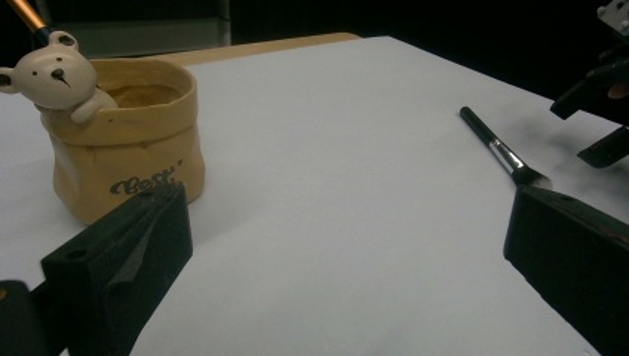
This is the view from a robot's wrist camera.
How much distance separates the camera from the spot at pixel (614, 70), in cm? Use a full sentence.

The spot at pixel (614, 70) is at a depth of 30.2 cm.

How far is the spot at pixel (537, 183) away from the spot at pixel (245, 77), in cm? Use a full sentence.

The distance of the spot at pixel (537, 183) from the spot at pixel (245, 77) is about 31.8 cm.

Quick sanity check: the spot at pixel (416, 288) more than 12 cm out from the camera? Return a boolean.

true

